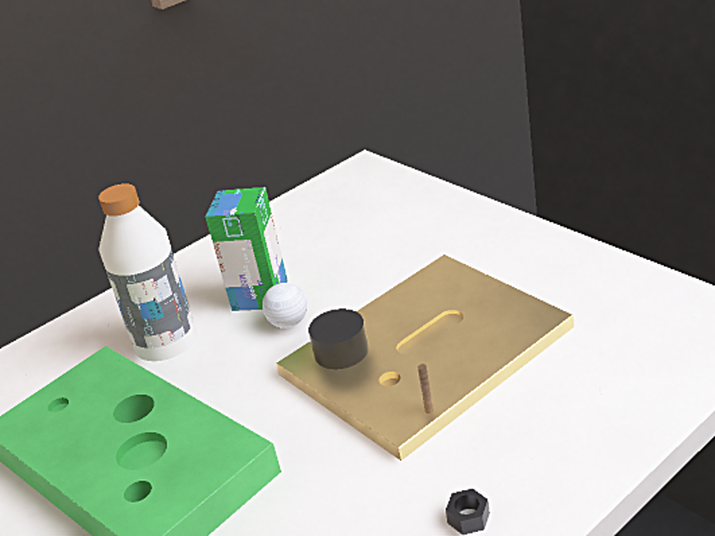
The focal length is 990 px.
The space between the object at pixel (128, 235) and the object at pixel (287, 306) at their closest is 65 millimetres.
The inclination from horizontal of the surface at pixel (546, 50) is 90 deg.
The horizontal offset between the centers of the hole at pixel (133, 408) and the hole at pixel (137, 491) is 92 millimetres.
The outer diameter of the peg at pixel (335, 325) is 46 millimetres.
